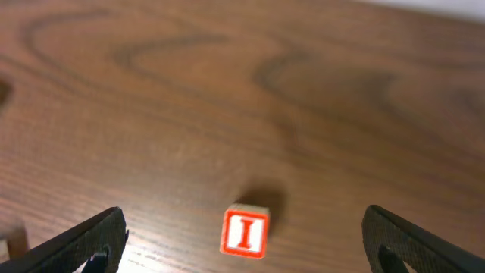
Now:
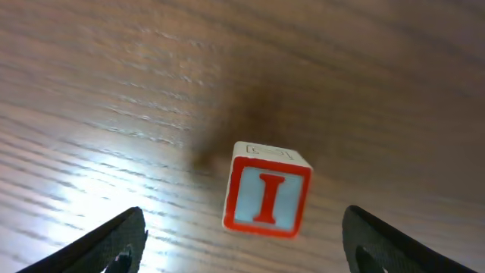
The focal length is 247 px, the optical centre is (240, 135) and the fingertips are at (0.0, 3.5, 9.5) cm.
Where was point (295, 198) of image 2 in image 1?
[260, 232]
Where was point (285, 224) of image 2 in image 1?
[255, 248]
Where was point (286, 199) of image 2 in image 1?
[255, 233]
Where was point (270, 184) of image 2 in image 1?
[246, 225]
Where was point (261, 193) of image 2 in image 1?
[241, 230]
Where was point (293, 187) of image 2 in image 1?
[259, 226]
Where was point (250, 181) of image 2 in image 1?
[235, 223]
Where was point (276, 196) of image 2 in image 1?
[250, 231]
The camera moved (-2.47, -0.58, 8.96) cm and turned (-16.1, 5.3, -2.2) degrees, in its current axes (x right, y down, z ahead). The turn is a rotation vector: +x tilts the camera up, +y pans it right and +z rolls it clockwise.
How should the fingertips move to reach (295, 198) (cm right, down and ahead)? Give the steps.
In image 1: (260, 232)
Lens distortion: small
Without the rotation = (260, 232) rotated by (16.1, -5.3, 2.2) degrees = (234, 158)
Shift in x = 234 − 295 = -61 px
Pixels from centre = 234 − 240 = -6 px
Depth = (focal length × move right − pixels from centre × move ahead) ÷ shift = (247 × (-2.47) − (-6) × 8.96) ÷ (-61) = (-610.09 − (-53.76)) ÷ (-61) = -556.33 ÷ (-61) = 9.1 cm
Right of the camera = (x − centre x) × depth ÷ focal length = (295 − 240) × 9.1 ÷ 247 = 2.0 cm
Down from the camera = (y − centre y) × depth ÷ focal length = (198 − 135) × 9.1 ÷ 247 = 2.3 cm
From the fingertips = (right, down, depth) − fingertips = (2.0, 2.3, 9.1) − (0.0, 3.5, 9.5) = (2.0, -1.2, -0.4) cm
If I closed now, would that point be between the fingertips? maybe
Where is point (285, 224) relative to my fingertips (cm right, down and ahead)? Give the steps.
In image 1: (255, 248)
Lens distortion: small
Without the rotation = (255, 248) rotated by (16.1, -5.3, 2.2) degrees = (229, 172)
Shift in x = 229 − 285 = -56 px
Pixels from centre = 229 − 240 = -11 px
Depth = (focal length × move right − pixels from centre × move ahead) ÷ shift = (247 × (-2.47) − (-11) × 8.96) ÷ (-56) = (-610.09 − (-98.56)) ÷ (-56) = -511.53 ÷ (-56) = 9.1 cm
Right of the camera = (x − centre x) × depth ÷ focal length = (285 − 240) × 9.1 ÷ 247 = 1.7 cm
Down from the camera = (y − centre y) × depth ÷ focal length = (224 − 135) × 9.1 ÷ 247 = 3.3 cm
From the fingertips = (right, down, depth) − fingertips = (1.7, 3.3, 9.1) − (0.0, 3.5, 9.5) = (1.7, -0.2, -0.4) cm
If I closed now, would that point be between the fingertips? yes
